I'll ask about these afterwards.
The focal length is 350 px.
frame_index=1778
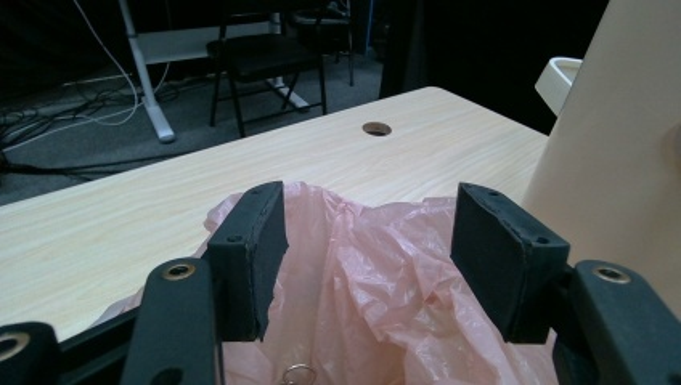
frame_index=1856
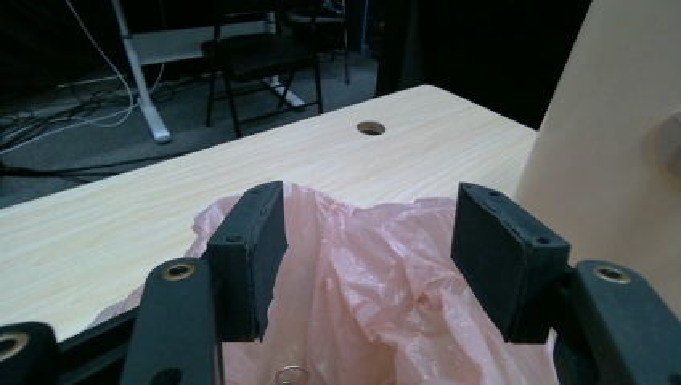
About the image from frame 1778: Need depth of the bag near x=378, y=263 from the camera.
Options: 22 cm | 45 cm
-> 22 cm
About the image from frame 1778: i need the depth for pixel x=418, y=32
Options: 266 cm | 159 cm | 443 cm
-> 159 cm
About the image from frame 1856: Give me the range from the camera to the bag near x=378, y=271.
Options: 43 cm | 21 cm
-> 21 cm
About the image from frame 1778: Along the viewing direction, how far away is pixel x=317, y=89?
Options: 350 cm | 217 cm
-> 217 cm
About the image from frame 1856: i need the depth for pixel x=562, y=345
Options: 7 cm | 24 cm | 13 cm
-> 7 cm
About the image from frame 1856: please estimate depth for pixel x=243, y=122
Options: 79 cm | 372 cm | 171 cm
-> 171 cm
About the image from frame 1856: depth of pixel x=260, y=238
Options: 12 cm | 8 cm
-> 8 cm
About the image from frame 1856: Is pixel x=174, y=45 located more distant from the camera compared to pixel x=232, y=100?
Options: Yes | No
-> Yes
